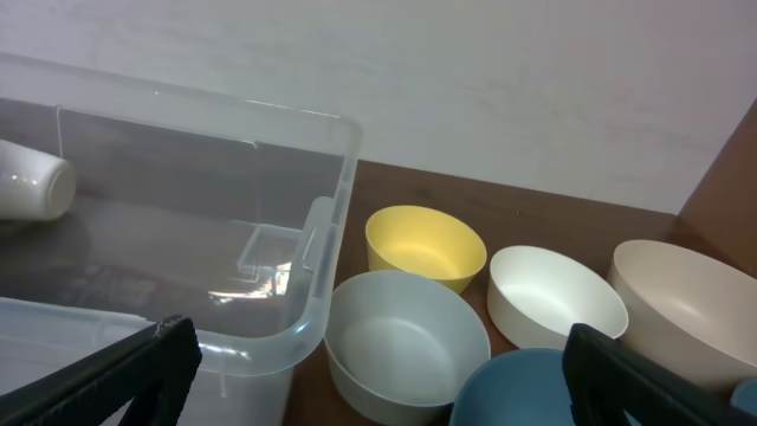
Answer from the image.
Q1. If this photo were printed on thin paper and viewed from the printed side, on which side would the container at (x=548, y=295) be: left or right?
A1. right

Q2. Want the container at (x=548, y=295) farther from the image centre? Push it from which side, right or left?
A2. left

